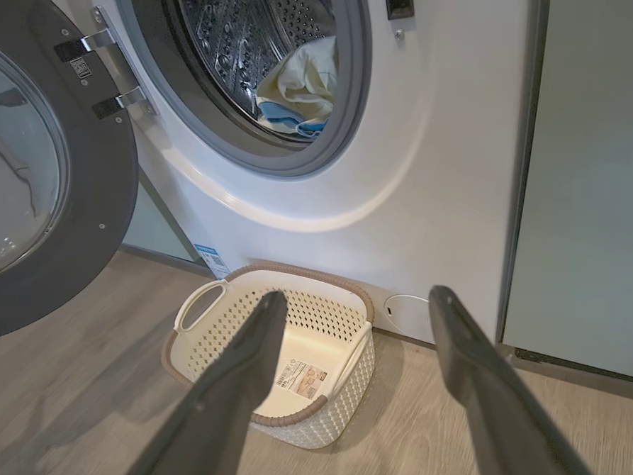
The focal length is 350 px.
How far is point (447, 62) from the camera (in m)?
0.257
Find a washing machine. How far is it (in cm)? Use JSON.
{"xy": [91, 89], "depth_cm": 41.7}
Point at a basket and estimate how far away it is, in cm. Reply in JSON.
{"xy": [333, 309], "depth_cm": 56.1}
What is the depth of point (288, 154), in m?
0.446
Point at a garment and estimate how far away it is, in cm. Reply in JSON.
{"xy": [295, 93], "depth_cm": 51.4}
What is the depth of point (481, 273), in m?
0.388
